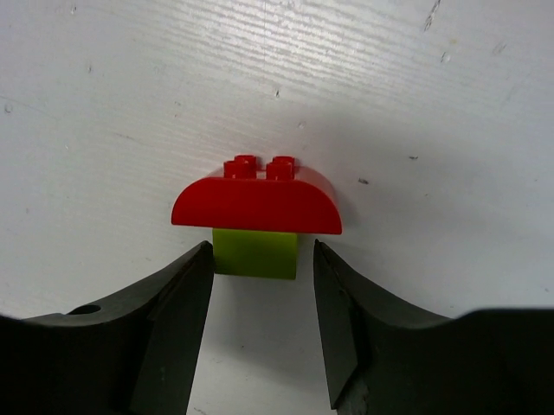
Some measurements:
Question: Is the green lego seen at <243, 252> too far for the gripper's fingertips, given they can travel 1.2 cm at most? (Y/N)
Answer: Y.

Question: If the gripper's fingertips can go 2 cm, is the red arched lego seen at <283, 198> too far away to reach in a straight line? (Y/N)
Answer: Y.

